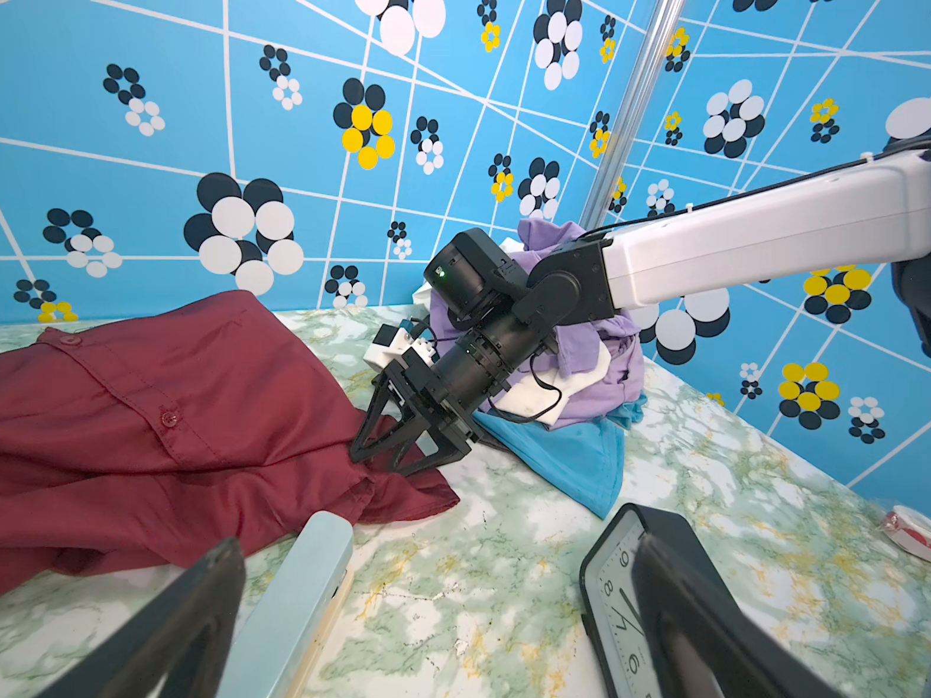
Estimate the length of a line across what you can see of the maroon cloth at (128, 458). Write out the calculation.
Physical size: about 19.1 cm
Opposite edges: (97, 326), (154, 564)
Size in the image = sqrt((154 - 97)^2 + (564 - 326)^2) = 245 px
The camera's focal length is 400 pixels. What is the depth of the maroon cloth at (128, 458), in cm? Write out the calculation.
Depth = focal length * physical size / size in the image = 400 * 19.1 / 245 = 31.2 cm
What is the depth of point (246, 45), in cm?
49.7
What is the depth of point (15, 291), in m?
0.490
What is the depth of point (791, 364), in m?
0.652
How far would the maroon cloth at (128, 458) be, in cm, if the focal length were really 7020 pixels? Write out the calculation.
Depth = focal length * physical size / size in the image = 7020 * 19.1 / 245 = 547.3 cm
